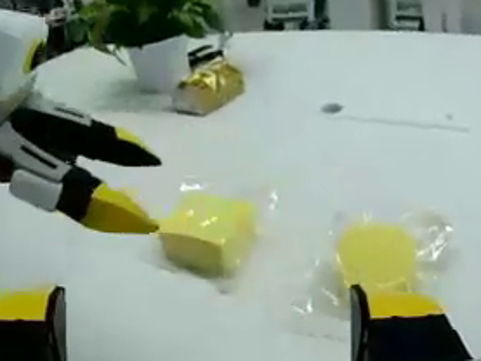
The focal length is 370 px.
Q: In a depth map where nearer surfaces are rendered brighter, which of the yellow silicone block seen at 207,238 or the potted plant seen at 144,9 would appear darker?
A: the potted plant
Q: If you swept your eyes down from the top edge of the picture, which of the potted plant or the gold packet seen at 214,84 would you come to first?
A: the potted plant
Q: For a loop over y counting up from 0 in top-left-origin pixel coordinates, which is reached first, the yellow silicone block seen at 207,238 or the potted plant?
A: the potted plant
